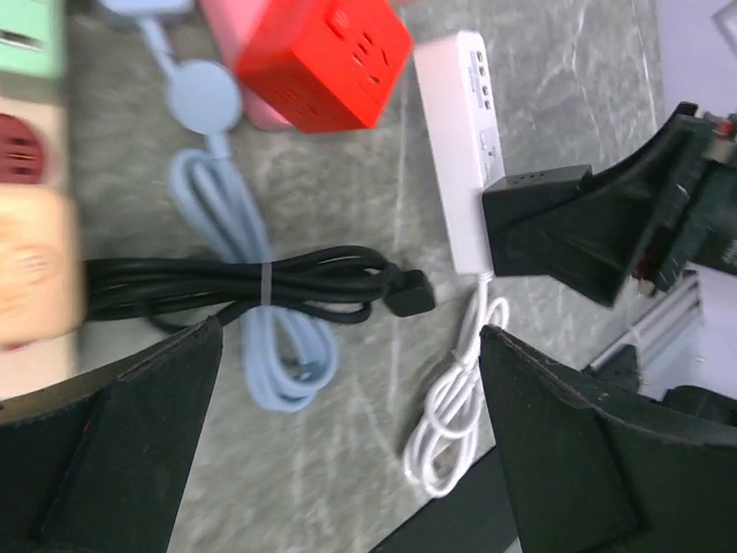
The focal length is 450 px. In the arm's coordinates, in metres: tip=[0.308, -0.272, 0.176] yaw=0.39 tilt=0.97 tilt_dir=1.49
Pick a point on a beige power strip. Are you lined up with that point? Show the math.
Beige power strip: pixel (42, 363)
Going straight down, the gripper lands at: (244, 302)
Error right in the image ≈ -0.091 m
Error up in the image ≈ -0.026 m
Image right, in the arm's axes = (cos(yaw), sin(yaw)) = (cos(0.39), sin(0.39)) = (0.925, 0.380)
Image up, in the arm's axes = (-sin(yaw), cos(yaw)) = (-0.380, 0.925)
Move = error right × image right + error up × image up = -0.091 × (0.925, 0.380) + (-0.026) × (-0.380, 0.925) = (-0.074, -0.059) m
Goal = tip + move = (0.308, -0.272) + (-0.074, -0.059) = (0.234, -0.331) m
Distance to move = √((-0.074)² + (-0.059)²) = 0.095 m
Lined up (within 0.02 m)? 0.095 ≥ 0.02, so no
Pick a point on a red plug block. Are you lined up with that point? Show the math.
Red plug block: pixel (324, 60)
Going straight down, the gripper lands at: (244, 302)
Error right in the image ≈ 0.022 m
Error up in the image ≈ 0.115 m
Image right, in the arm's axes = (cos(yaw), sin(yaw)) = (cos(0.39), sin(0.39)) = (0.925, 0.380)
Image up, in the arm's axes = (-sin(yaw), cos(yaw)) = (-0.380, 0.925)
Move = error right × image right + error up × image up = 0.022 × (0.925, 0.380) + 0.115 × (-0.380, 0.925) = (-0.023, 0.115) m
Goal = tip + move = (0.308, -0.272) + (-0.023, 0.115) = (0.285, -0.157) m
Distance to move = √((-0.023)² + 0.115²) = 0.117 m
Lined up (within 0.02 m)? 0.117 ≥ 0.02, so no
